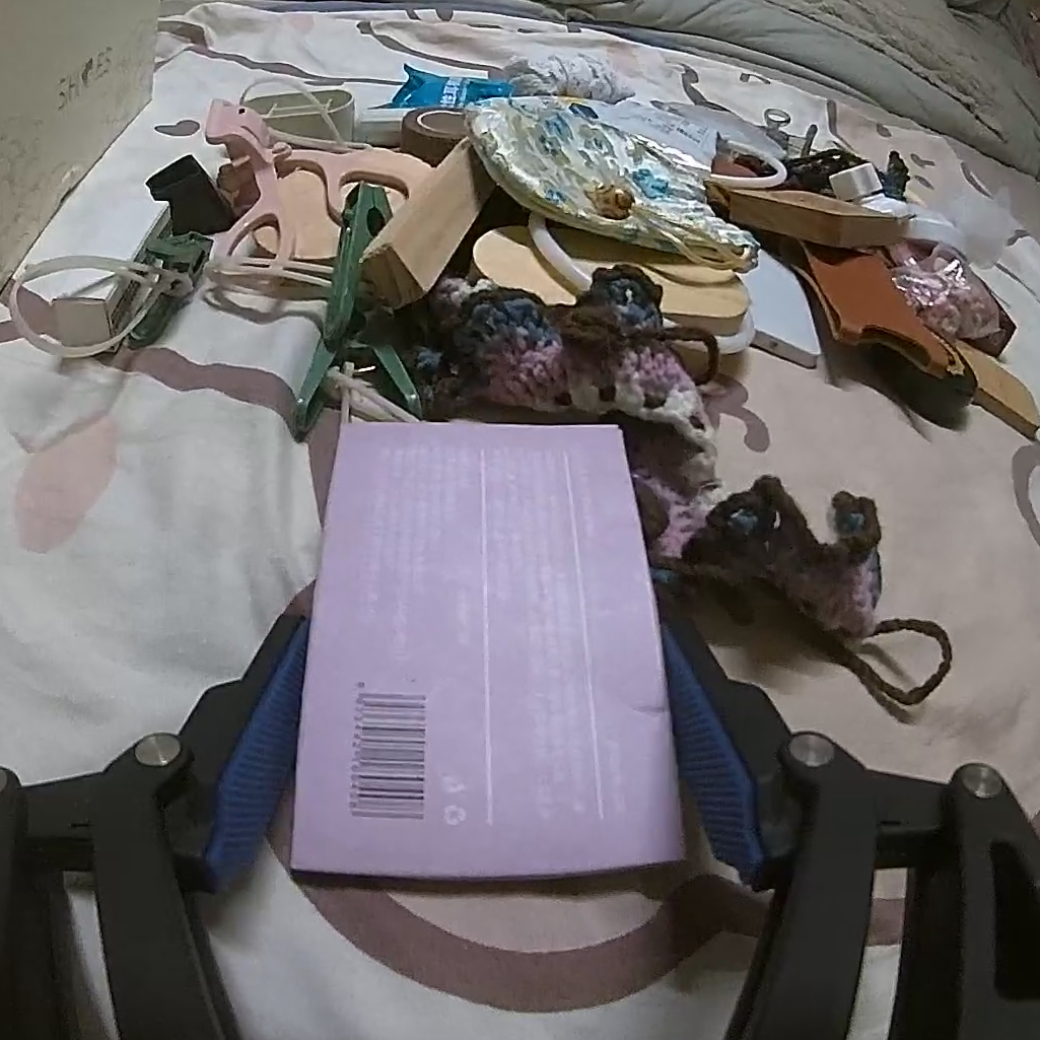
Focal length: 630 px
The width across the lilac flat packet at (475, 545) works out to 6.3 cm.
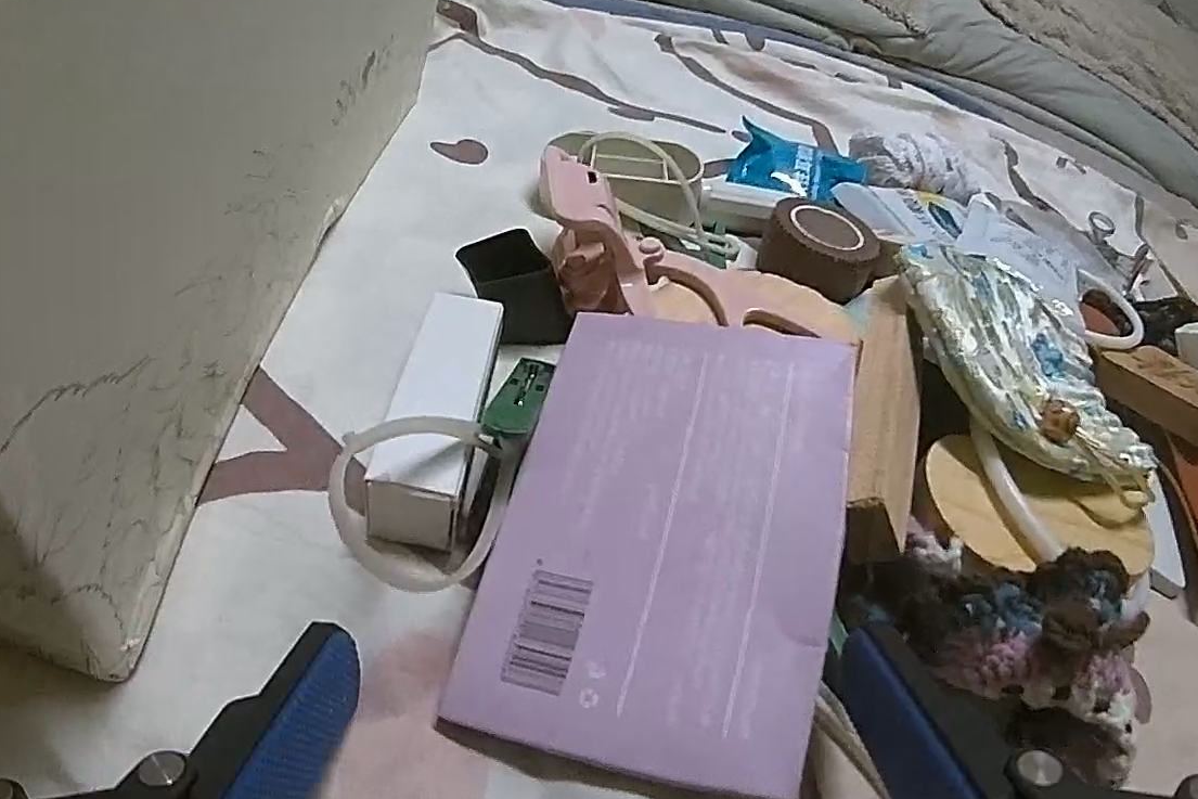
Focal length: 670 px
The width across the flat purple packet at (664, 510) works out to 6.3 cm.
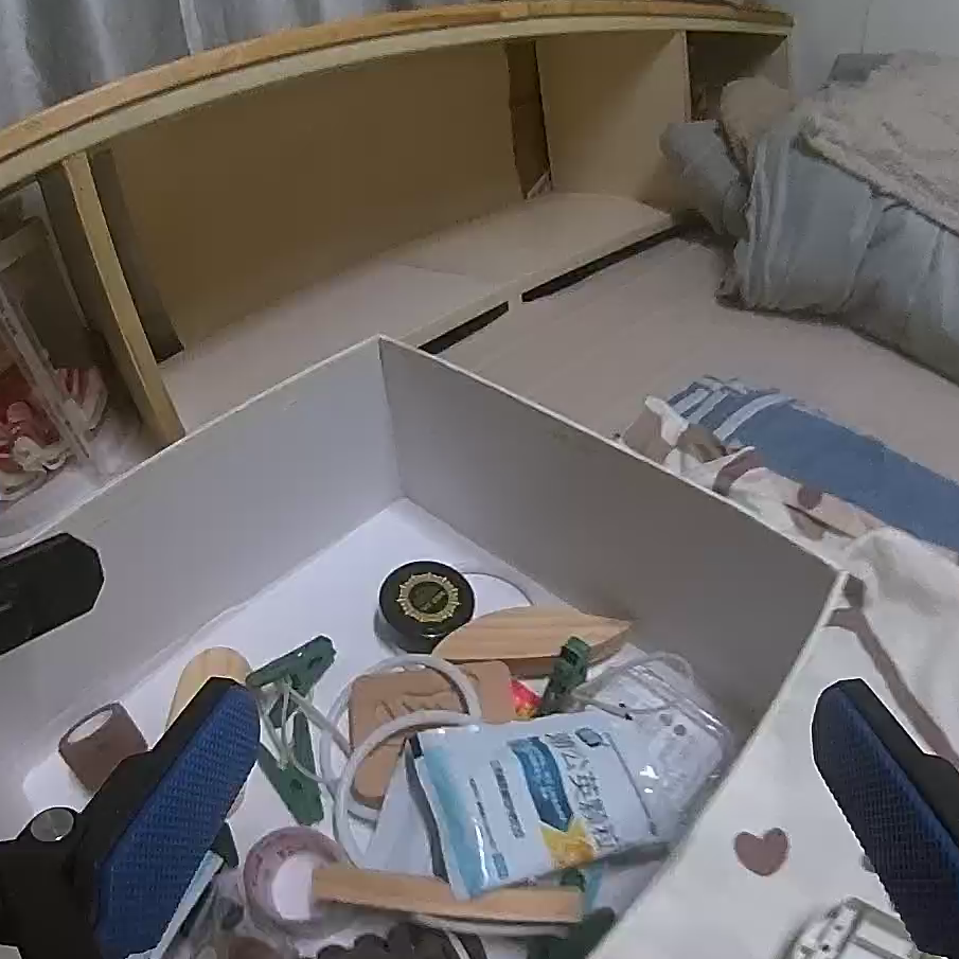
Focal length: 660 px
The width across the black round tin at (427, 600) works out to 4.9 cm.
